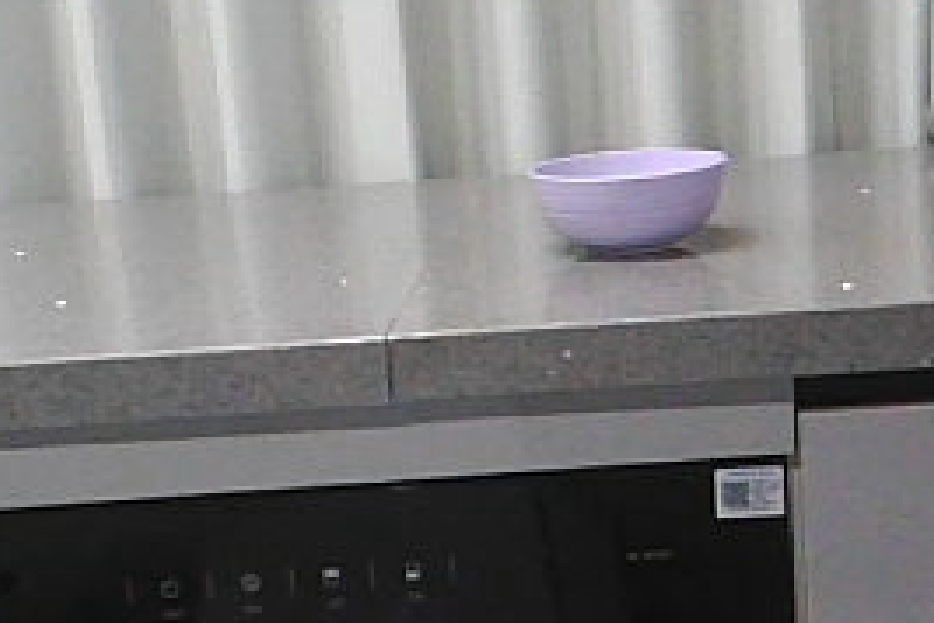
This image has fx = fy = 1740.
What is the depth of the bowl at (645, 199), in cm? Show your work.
Physical size ≈ 11.2 cm
Endpoints: (540, 199), (715, 199)
Size in the image = 715 − 540 = 175 px
Distance from the camera = focal length × physical size / size in the image = 1740 × 11.2 / 175 = 111.4 cm
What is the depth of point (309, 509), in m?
0.989
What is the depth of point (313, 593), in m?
1.002
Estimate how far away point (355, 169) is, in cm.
157.5
